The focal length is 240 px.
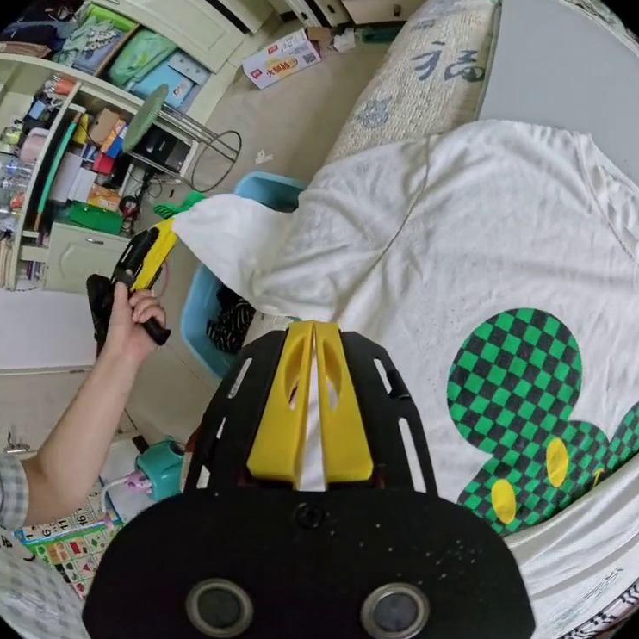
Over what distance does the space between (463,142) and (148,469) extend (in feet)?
5.36

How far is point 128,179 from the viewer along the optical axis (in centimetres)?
132.0

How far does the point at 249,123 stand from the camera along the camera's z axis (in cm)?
107.9

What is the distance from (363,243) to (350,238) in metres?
0.02

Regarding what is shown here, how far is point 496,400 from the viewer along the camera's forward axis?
206 millimetres

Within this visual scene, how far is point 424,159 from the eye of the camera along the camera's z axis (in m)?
0.25

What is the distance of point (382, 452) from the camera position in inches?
2.43

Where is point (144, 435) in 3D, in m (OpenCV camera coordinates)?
(-1.335, 0.860, 1.437)

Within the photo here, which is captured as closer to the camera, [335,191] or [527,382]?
[527,382]

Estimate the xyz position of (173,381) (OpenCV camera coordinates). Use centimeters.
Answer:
(-85.3, 35.4, 124.4)

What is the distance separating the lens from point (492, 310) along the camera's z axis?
21.4 centimetres

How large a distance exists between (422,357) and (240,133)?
4.850 ft

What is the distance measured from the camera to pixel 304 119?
93.3cm

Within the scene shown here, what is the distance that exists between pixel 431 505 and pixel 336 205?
33.2 cm

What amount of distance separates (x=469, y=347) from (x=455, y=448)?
108mm

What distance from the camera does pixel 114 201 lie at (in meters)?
1.24

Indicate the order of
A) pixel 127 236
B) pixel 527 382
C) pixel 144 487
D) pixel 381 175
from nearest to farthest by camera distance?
pixel 527 382, pixel 381 175, pixel 144 487, pixel 127 236

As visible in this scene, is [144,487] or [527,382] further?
[144,487]

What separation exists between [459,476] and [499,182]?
329 millimetres

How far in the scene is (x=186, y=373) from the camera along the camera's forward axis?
1.19 meters

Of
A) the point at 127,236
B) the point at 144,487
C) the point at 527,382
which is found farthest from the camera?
the point at 127,236

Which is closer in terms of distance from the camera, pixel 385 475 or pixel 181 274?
pixel 385 475

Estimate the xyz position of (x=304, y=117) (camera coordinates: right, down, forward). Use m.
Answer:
(-0.068, -0.956, 0.934)
